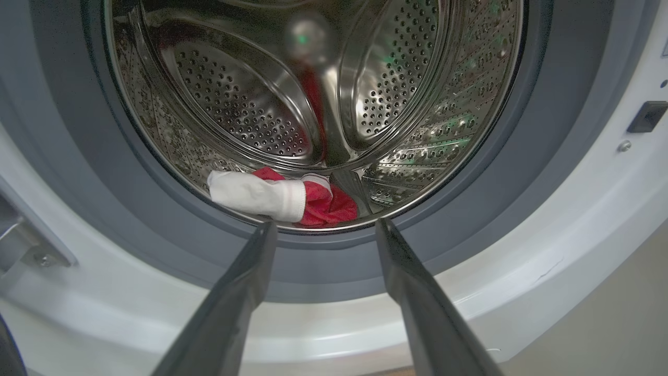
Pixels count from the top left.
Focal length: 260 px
<question>distance from camera to the spot at pixel [460, 14]? No need to be exact.</question>
<answer>36 centimetres.</answer>
<question>Who's closer to the camera, the spot at pixel [482, 197] or the spot at pixel [146, 219]?</question>
<answer>The spot at pixel [146, 219].</answer>
<question>Determine whether the spot at pixel [56, 157] is positioned farther from the camera than the spot at pixel [292, 279].</question>
<answer>No.</answer>
<question>Would the spot at pixel [333, 53] be farther from the viewpoint than the spot at pixel [579, 61]?</question>
<answer>Yes.</answer>
